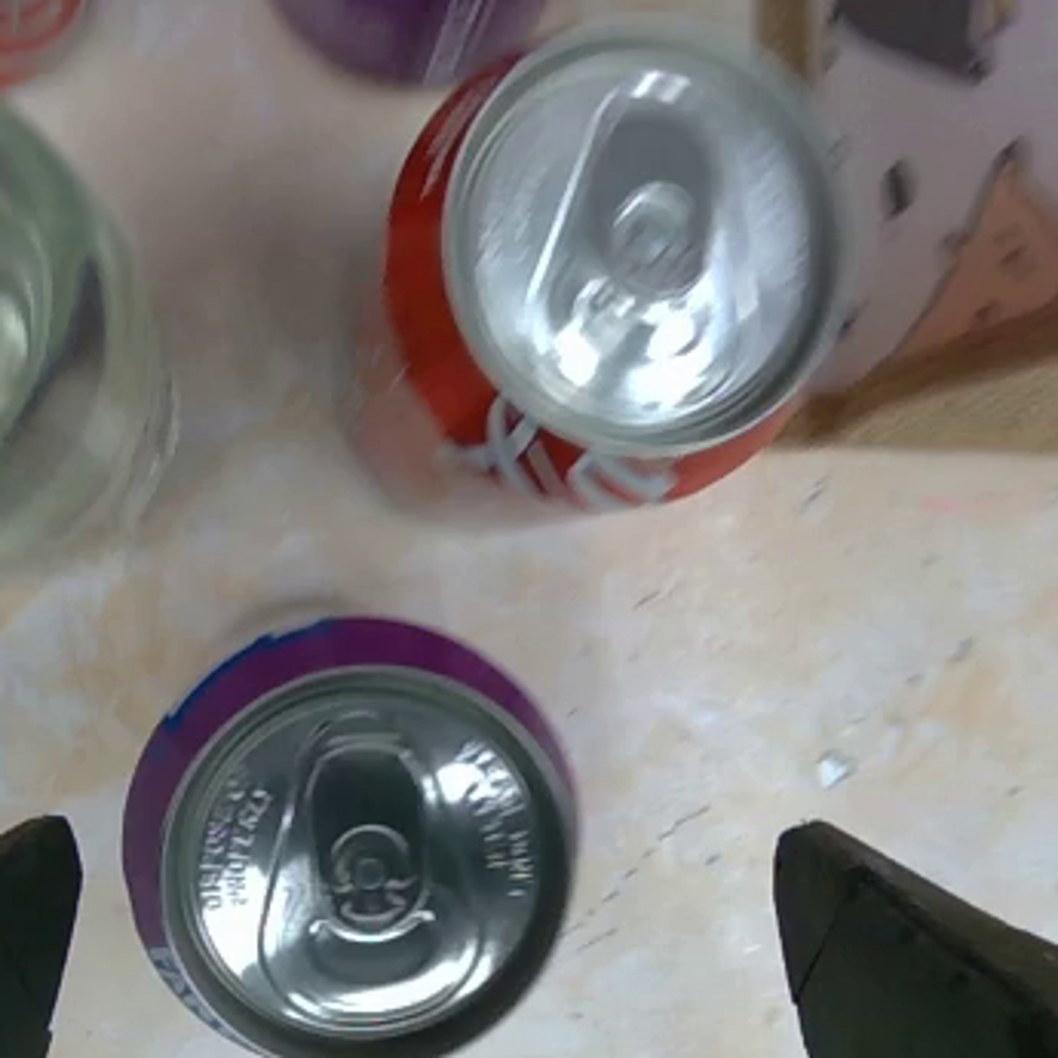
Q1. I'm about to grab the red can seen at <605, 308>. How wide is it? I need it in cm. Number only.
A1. 6.2

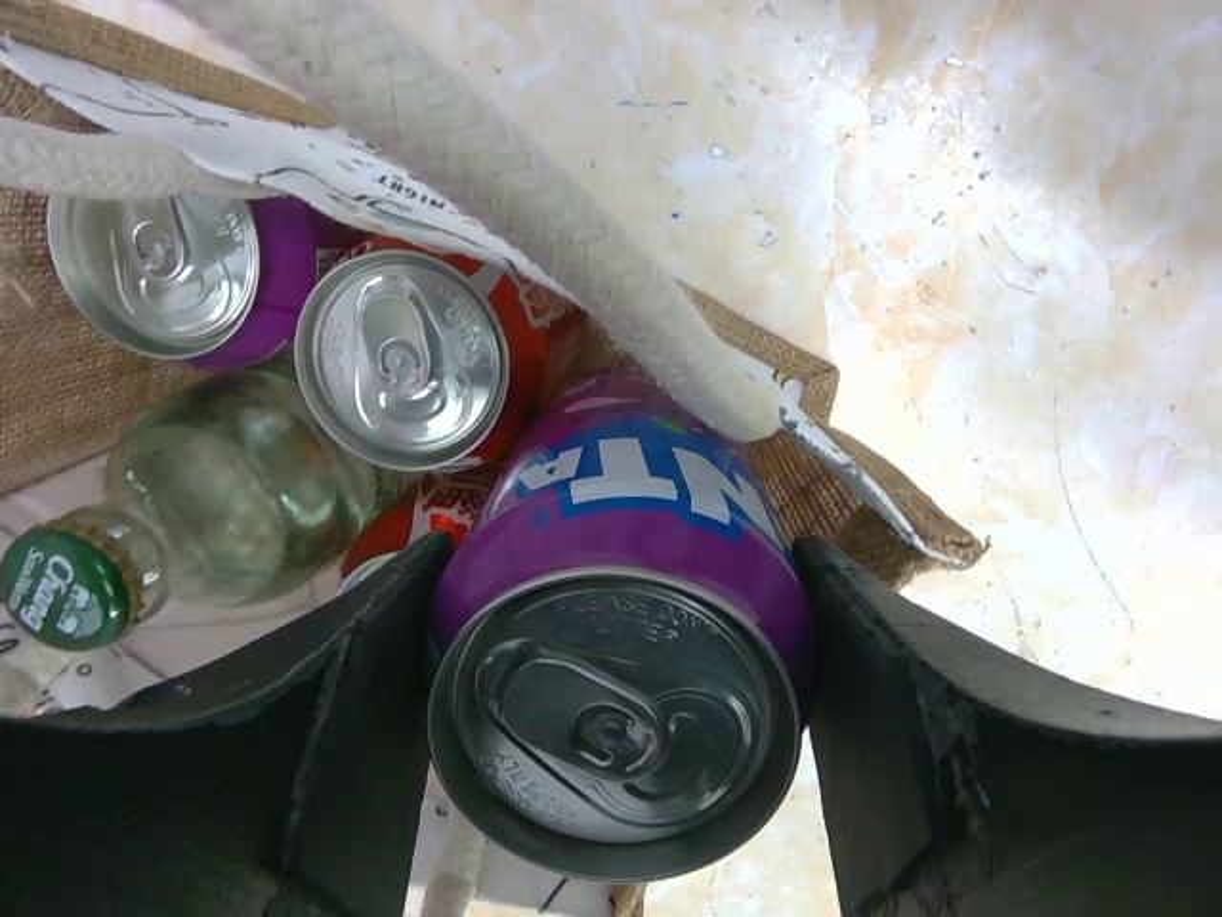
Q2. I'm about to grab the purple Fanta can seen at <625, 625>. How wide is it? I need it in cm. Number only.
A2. 5.6

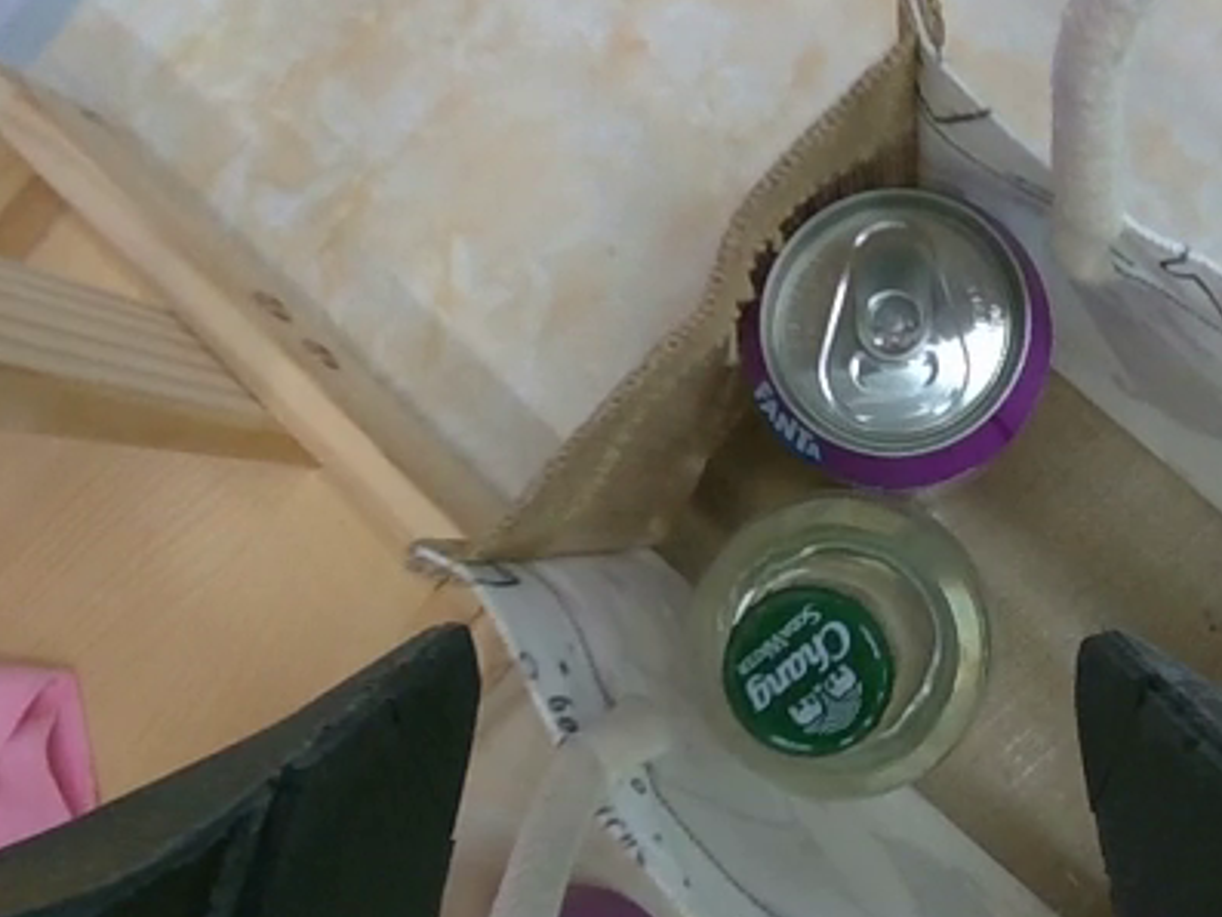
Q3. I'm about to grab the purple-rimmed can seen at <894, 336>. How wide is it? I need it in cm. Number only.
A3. 6.1

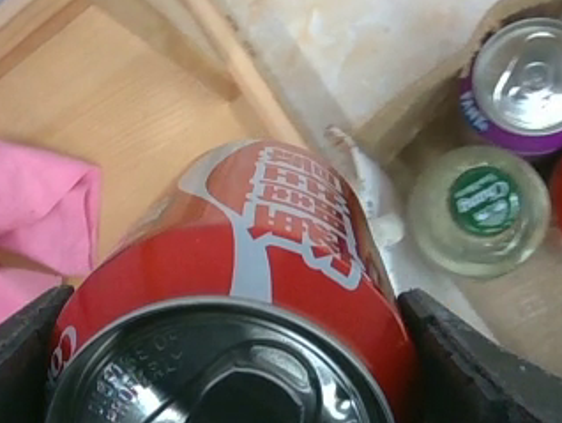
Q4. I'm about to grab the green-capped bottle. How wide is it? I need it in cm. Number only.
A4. 6.2

